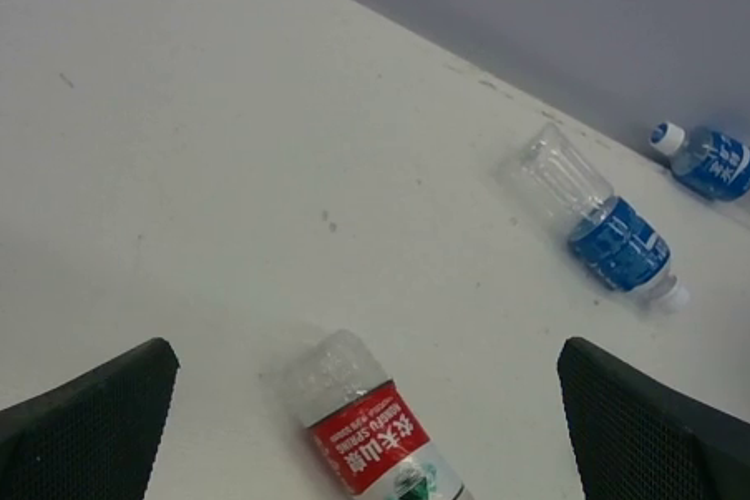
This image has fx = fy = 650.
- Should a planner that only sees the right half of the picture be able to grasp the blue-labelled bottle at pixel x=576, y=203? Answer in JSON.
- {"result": "yes"}
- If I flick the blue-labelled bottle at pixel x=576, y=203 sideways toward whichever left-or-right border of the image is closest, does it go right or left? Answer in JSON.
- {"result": "right"}
